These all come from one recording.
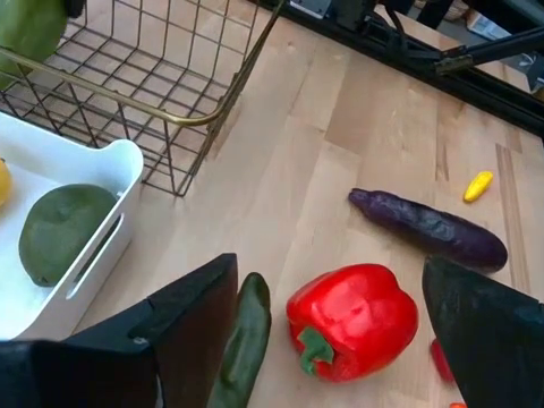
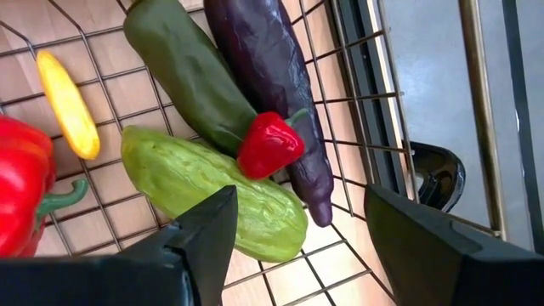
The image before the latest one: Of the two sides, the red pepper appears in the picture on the right.
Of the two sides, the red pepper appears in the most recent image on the left.
